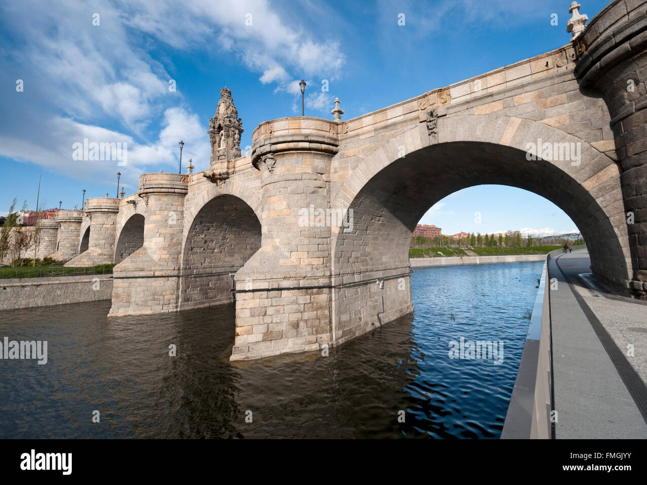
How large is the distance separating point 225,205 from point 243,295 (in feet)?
30.3

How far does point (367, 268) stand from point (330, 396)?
6.16 metres

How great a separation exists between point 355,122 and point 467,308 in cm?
1196

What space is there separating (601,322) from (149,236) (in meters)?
20.4

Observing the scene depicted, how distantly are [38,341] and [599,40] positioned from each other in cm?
2005

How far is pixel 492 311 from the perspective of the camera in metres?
15.8

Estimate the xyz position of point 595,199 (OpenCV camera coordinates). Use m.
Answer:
(5.79, -0.92, 6.46)

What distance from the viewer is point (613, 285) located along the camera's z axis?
7597 mm

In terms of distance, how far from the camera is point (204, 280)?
19.9m

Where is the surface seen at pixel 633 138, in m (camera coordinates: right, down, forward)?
(5.87, -1.97, 5.74)

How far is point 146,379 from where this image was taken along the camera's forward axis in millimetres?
8712

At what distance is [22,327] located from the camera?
1528cm

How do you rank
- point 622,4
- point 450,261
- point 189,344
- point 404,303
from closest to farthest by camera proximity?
point 622,4, point 189,344, point 404,303, point 450,261

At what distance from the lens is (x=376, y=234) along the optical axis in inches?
508

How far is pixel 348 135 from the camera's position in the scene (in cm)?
1102

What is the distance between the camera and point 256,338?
9713 mm

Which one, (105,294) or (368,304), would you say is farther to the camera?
(105,294)

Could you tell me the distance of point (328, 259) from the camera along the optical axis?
10890 mm

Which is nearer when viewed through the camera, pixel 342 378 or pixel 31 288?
pixel 342 378

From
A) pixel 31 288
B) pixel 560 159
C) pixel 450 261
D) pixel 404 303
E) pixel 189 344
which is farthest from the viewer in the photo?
pixel 450 261

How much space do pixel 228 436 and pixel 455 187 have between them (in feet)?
40.0

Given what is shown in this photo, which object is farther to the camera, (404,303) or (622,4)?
(404,303)

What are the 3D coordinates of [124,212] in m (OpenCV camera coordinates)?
(-16.63, -2.48, 25.66)
